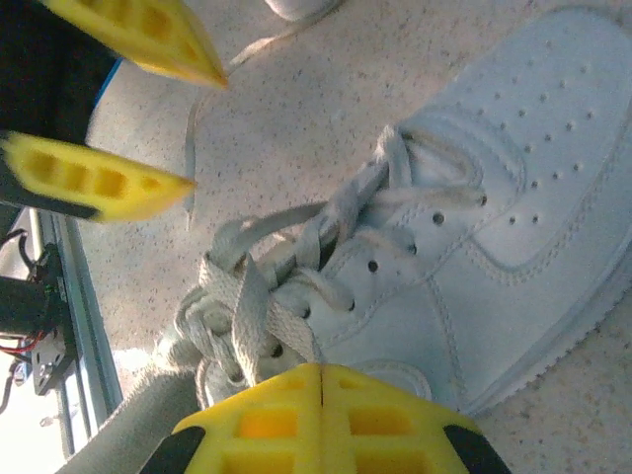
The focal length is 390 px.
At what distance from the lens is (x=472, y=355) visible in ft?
0.409

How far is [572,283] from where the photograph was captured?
0.122m

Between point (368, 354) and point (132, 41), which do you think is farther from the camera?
point (132, 41)

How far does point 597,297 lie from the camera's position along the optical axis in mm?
127

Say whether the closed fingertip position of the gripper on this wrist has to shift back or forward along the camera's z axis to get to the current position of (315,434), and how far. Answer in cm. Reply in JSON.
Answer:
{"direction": "back", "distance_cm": 3.2}

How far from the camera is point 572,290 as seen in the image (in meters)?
0.123

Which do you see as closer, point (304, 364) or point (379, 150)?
point (304, 364)

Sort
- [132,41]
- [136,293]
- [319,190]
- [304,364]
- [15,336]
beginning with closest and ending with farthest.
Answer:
1. [304,364]
2. [132,41]
3. [319,190]
4. [136,293]
5. [15,336]

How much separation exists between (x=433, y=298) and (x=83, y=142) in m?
0.175

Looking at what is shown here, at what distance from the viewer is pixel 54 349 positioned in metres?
0.400

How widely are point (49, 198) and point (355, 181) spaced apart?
114 millimetres

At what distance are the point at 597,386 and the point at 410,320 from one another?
0.080m

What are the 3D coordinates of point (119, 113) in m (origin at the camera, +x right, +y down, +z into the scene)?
(-0.263, -0.170, 0.510)

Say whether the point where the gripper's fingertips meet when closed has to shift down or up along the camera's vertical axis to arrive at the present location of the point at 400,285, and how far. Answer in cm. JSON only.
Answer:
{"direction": "up", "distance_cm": 2.0}

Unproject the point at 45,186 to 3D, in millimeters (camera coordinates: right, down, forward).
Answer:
(-101, -20, 142)

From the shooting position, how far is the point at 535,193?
4.57 inches

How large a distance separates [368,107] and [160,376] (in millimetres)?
193

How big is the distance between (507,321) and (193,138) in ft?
1.079

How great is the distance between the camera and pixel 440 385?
124 millimetres

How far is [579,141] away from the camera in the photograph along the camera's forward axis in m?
0.117

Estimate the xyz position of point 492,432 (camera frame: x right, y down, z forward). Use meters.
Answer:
(0.071, 0.077, 0.155)

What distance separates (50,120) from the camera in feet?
0.561

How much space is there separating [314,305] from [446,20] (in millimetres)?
202

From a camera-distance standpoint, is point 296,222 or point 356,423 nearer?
point 356,423

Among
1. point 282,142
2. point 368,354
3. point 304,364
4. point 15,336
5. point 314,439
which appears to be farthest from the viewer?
point 15,336

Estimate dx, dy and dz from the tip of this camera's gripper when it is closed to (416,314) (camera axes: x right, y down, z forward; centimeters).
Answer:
(3.0, -1.1, 2.9)

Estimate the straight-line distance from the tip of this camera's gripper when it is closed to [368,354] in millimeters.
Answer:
30
